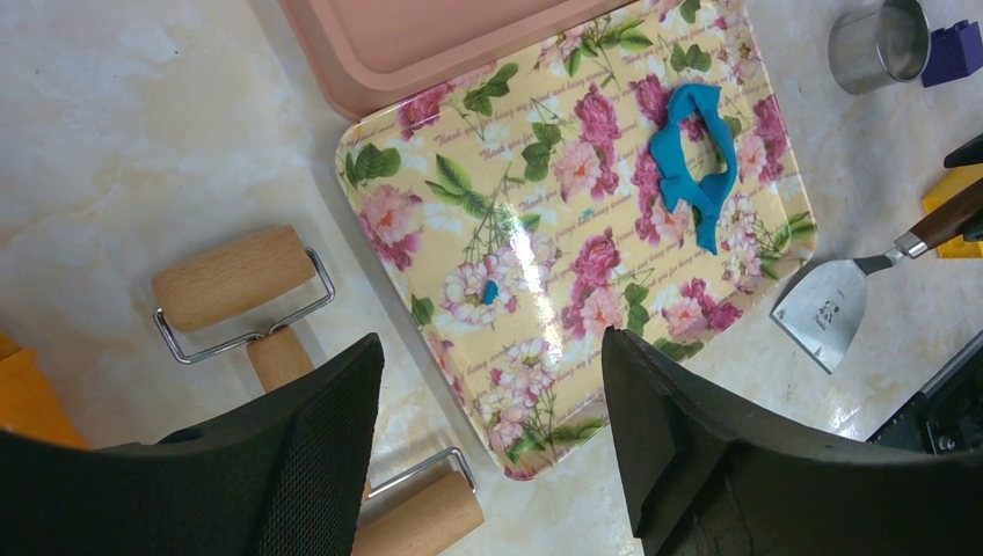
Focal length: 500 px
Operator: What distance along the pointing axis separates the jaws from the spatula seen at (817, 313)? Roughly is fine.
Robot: Close to 16 centimetres.
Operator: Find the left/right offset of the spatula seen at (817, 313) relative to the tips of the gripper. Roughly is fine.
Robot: 26 centimetres right to line up with the spatula seen at (817, 313).
